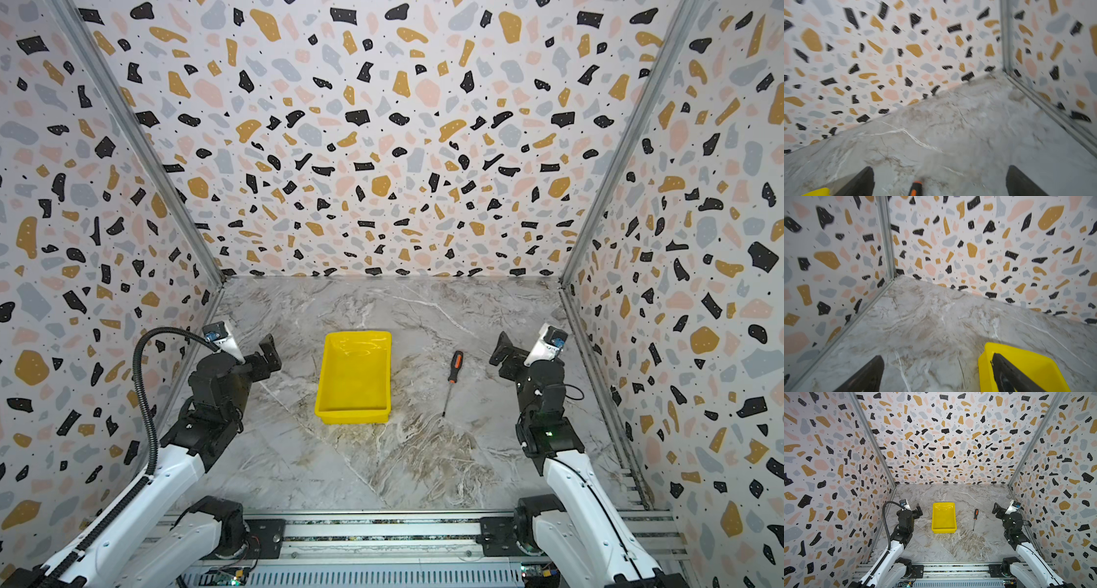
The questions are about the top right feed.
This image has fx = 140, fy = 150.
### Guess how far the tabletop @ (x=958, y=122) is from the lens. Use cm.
42.3

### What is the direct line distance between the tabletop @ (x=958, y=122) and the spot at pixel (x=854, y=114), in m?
0.462

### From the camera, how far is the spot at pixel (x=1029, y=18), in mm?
395

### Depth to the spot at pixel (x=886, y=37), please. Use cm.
45.5

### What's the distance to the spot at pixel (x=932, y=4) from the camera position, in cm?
43.0

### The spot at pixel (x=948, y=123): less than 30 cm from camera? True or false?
False

